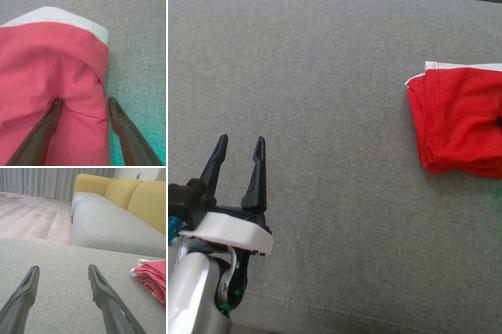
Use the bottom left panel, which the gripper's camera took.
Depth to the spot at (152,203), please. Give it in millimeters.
1185 millimeters
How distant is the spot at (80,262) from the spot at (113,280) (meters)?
0.096 meters
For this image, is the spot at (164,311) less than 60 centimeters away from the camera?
yes
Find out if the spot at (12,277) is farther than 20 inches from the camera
no
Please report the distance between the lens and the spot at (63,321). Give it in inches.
7.4 inches
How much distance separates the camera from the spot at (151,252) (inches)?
27.1 inches
